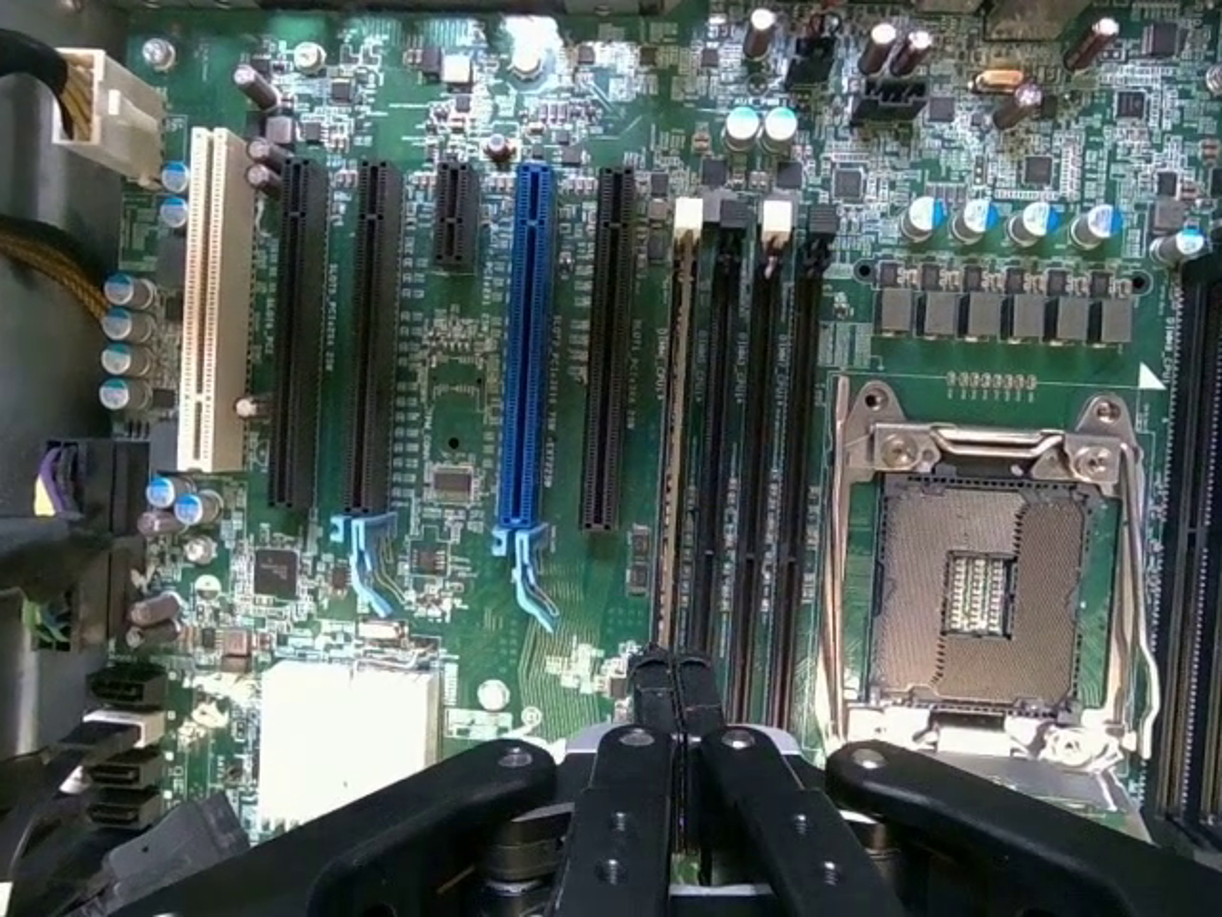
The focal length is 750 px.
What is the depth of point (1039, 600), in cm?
18.4
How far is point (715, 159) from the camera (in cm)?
18.9
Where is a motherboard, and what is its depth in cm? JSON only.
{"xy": [745, 335], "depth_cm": 18.8}
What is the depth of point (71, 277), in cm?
18.9
